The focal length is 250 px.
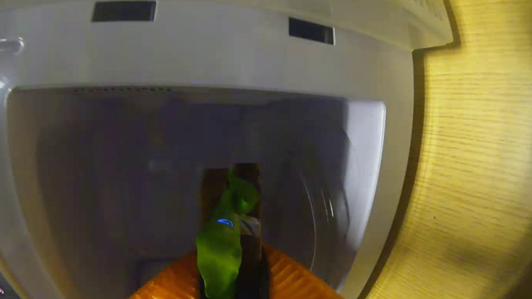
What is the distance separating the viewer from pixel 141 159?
19.5 centimetres

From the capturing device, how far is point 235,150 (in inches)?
8.92

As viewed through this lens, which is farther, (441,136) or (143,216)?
(143,216)

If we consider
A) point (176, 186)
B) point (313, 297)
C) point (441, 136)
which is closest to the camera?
point (313, 297)

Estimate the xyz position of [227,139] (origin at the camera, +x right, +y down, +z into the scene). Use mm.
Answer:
(-34, -11, 220)

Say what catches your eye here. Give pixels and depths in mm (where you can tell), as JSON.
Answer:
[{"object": "wooden tabletop", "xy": [507, 131]}, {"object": "green pepper-like vegetable", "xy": [220, 251]}, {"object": "orange ribbed dish", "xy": [294, 289], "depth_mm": 88}]

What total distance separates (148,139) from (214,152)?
5.9 cm

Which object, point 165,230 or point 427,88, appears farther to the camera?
point 165,230

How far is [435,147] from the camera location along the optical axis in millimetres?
158

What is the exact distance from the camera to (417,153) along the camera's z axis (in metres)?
0.17

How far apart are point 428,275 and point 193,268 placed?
179 mm

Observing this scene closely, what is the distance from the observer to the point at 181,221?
0.22 metres

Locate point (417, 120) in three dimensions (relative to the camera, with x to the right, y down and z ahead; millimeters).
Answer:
(120, -26, 174)

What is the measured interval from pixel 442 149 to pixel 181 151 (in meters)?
0.21

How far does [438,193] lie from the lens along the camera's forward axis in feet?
0.51

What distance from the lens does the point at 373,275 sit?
199 millimetres

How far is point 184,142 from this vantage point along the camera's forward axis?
206 mm

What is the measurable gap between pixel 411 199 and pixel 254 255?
141mm
